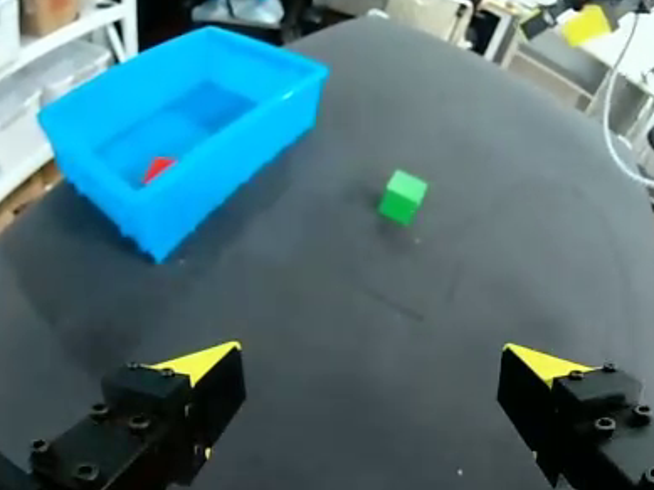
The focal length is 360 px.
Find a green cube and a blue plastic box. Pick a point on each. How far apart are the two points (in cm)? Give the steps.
Green cube: pixel (402, 197), depth ≈ 29.1 cm
Blue plastic box: pixel (216, 100), depth ≈ 35.5 cm
Gap across the image ≈ 23.0 cm
Depth gap = 35.5 - 29.1 = 6.4 cm
Total distance = √(gap across the image² + depth gap²) = √(23.0² + 6.4²) = 23.9 cm
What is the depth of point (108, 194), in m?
0.172
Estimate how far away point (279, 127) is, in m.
0.296
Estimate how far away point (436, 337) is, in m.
0.242
